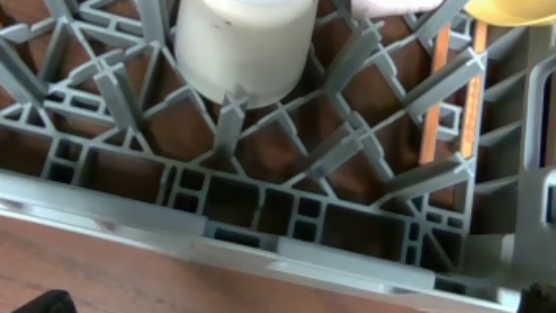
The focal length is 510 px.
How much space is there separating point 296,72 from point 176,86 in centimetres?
7.5

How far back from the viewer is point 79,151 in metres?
0.282

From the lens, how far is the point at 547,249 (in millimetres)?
230

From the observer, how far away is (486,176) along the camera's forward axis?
30.9 cm

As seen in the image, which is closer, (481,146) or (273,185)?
(273,185)

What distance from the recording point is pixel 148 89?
11.58 inches

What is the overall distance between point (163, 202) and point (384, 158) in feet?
0.440

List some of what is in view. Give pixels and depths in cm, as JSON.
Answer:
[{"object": "chopsticks", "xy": [470, 115], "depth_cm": 30.8}]

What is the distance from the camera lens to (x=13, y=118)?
27.8cm

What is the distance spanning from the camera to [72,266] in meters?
0.278

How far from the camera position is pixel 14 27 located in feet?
0.920

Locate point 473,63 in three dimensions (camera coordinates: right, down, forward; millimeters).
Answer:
(97, -46, 248)

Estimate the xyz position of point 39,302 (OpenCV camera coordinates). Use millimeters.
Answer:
(-40, 24, 87)

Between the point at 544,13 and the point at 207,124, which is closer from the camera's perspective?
the point at 544,13

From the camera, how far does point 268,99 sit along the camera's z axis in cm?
28.4

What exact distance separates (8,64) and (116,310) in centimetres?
13.6

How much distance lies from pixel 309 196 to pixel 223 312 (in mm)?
79
